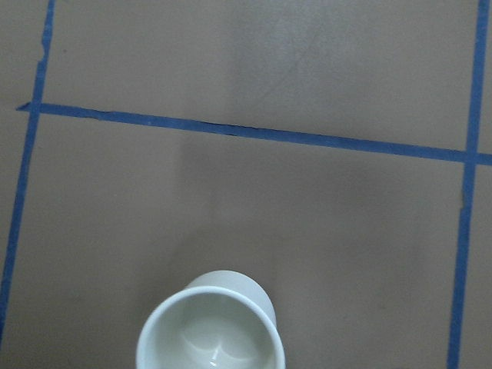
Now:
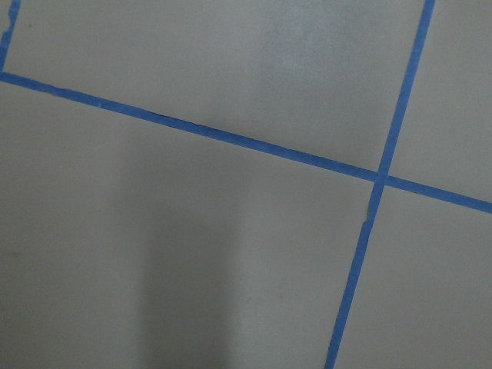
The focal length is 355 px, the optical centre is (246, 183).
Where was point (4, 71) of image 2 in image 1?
[44, 102]
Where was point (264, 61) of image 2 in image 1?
[320, 50]
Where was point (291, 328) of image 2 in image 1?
[398, 342]
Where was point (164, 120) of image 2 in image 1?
[220, 129]
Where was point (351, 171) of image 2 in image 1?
[436, 153]
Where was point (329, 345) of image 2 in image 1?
[445, 356]
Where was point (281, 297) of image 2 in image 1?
[381, 307]
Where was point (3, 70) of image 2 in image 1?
[43, 101]
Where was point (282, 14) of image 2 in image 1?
out of view
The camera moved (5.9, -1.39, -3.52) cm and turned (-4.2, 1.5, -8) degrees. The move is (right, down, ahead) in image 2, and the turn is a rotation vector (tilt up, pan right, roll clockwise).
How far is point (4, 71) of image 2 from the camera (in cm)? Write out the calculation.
Same point in image 1: (44, 102)
Lens distortion: small
With the camera's turn undone = (44, 102) rotated by (4.2, -1.5, 8) degrees = (42, 43)
Shift in x = 42 - 4 = 38 px
Pixels from centre = 42 - 246 = -204 px
Depth = (focal length * move right - pixels from centre * move ahead) / shift = (355 * 5.9 - (-204) * (-3.52)) / 38 = (2094.5 - 718.08) / 38 = 1376.42 / 38 = 36.2 cm
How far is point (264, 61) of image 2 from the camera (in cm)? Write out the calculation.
Same point in image 1: (320, 50)
Lens distortion: small
With the camera's turn undone = (320, 50) rotated by (4.2, -1.5, 8) degrees = (332, 32)
Shift in x = 332 - 264 = 68 px
Pixels from centre = 332 - 246 = 86 px
Depth = (focal length * move right - pixels from centre * move ahead) / shift = (355 * 5.9 - 86 * (-3.52)) / 68 = (2094.5 - (-302.72)) / 68 = 2397.22 / 68 = 35.3 cm
